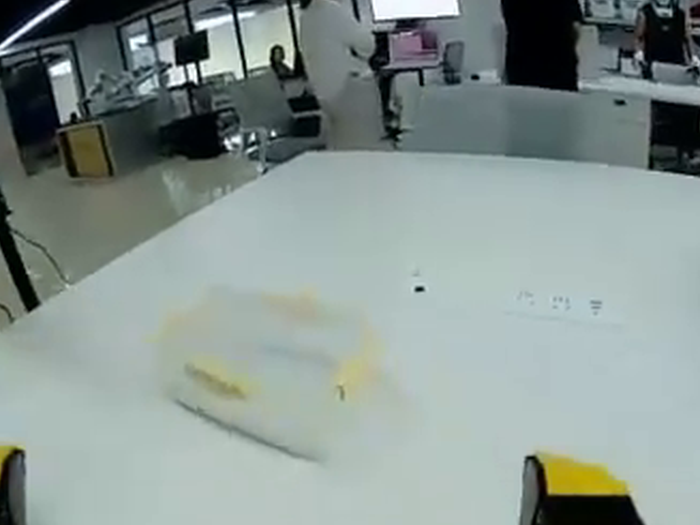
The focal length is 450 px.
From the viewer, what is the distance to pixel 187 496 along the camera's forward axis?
29.1 centimetres

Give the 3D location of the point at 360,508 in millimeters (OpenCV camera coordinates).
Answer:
(14, 170, 280)

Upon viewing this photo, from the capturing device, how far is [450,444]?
0.324 metres

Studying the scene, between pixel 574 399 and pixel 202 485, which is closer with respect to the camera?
pixel 202 485

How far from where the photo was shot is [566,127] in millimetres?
937

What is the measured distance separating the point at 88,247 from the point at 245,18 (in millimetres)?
3690

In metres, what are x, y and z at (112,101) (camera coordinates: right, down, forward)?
(-2.878, -1.998, 4.744)

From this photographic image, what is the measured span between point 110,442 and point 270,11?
5563 mm

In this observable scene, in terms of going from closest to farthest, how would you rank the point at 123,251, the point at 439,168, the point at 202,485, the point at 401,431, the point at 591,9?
the point at 202,485, the point at 401,431, the point at 439,168, the point at 123,251, the point at 591,9

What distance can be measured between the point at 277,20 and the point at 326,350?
5394mm

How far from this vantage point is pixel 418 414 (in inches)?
14.06

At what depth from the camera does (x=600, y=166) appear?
0.883m

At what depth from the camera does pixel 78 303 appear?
568 millimetres

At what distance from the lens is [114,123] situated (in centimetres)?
435.8

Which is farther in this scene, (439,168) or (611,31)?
(611,31)

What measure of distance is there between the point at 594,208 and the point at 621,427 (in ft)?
1.563

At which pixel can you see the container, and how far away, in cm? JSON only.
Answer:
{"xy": [270, 367], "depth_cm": 42.8}

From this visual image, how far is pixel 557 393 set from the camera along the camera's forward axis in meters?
0.353
